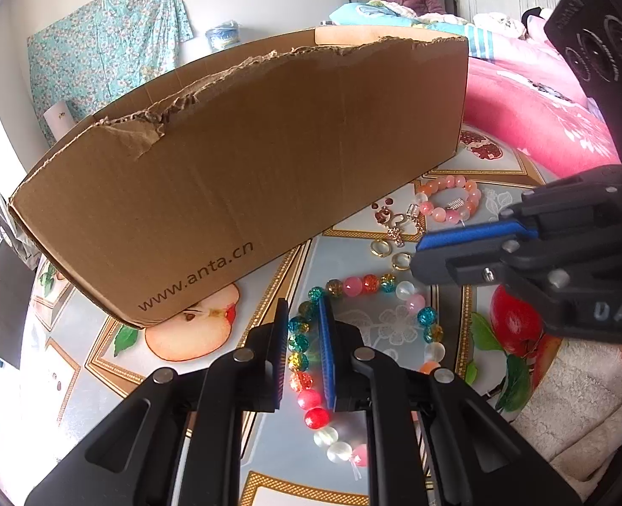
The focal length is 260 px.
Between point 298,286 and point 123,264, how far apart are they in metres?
0.10

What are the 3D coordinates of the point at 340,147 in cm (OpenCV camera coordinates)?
(1.8, -6.3, 14.6)

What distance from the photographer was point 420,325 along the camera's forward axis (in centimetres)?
13.1

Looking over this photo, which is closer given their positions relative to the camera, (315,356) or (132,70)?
(315,356)

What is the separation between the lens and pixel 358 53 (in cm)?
10.8

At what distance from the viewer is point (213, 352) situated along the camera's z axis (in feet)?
0.45

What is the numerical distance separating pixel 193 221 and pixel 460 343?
0.511 feet

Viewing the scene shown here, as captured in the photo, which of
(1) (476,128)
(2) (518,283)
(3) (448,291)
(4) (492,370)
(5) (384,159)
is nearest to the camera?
(2) (518,283)

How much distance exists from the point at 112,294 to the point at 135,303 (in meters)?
0.02

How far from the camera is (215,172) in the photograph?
113 mm

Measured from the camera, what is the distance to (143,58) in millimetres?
1219

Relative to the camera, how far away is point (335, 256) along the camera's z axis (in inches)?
6.68

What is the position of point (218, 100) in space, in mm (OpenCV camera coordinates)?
(-38, -63, 90)

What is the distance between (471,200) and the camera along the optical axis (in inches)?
7.13

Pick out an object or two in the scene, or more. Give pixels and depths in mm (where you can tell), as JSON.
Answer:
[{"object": "multicolour bracelet", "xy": [346, 288]}, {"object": "box", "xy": [238, 175], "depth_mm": 121}, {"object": "tablecloth", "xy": [259, 451], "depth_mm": 99}]

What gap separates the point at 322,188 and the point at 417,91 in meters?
0.10

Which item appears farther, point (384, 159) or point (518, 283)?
point (384, 159)

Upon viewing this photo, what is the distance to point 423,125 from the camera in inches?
6.84
